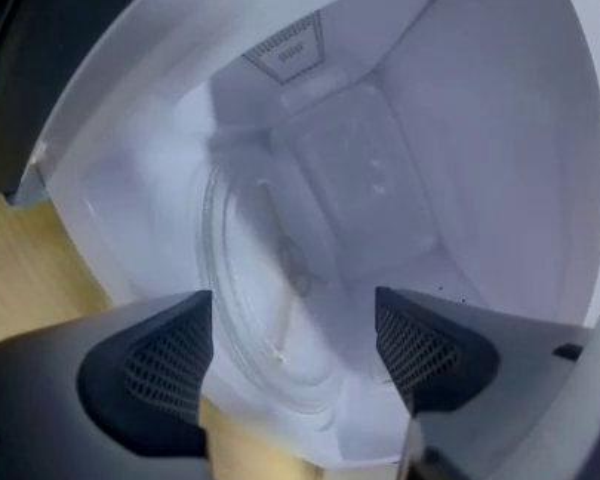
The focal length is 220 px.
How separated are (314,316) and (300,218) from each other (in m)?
0.12

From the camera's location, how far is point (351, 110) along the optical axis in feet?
0.84

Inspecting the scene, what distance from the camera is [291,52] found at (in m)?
0.13

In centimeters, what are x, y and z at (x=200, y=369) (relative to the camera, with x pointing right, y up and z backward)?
(-3.8, -5.3, -8.3)

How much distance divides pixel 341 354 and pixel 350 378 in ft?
0.09

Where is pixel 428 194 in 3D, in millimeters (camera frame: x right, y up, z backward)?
(179, 56, -282)

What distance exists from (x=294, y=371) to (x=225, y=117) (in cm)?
20.2

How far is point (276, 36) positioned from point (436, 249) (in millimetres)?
339

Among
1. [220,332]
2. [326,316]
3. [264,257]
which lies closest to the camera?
[220,332]

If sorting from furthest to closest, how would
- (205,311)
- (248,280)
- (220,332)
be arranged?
(248,280) → (220,332) → (205,311)

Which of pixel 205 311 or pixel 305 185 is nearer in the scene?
pixel 205 311

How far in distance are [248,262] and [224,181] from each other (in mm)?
65

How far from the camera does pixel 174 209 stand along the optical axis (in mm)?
110

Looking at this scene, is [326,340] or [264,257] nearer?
[264,257]

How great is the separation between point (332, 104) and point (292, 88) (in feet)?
0.24

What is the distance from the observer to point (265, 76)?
0.490 ft

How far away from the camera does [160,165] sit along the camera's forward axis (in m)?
0.10

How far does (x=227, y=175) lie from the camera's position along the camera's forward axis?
168 millimetres

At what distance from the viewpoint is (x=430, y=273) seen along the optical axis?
0.30 meters

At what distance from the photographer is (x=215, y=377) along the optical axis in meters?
0.11

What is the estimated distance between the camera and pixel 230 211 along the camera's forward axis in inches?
6.35

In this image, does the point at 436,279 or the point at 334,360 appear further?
the point at 436,279

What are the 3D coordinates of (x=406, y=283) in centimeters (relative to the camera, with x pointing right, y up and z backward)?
(15.0, -6.6, -30.9)
